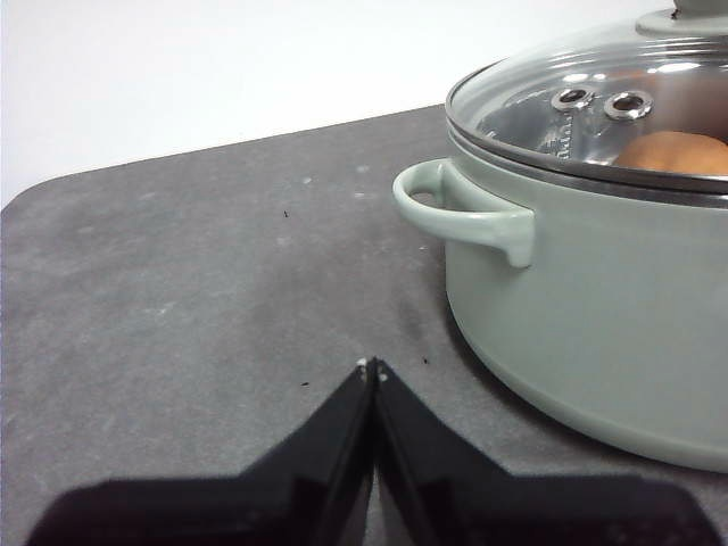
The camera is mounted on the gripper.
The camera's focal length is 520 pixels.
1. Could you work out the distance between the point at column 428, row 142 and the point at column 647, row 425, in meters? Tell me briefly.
Straight line: 0.485 m.
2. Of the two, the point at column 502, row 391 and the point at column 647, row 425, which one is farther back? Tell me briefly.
The point at column 502, row 391, it's more distant.
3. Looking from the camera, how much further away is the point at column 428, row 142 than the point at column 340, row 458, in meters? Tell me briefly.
About 0.549 m.
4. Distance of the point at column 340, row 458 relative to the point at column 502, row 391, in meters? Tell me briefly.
The distance is about 0.214 m.
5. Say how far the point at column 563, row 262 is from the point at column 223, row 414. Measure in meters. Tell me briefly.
It comes to 0.204 m.
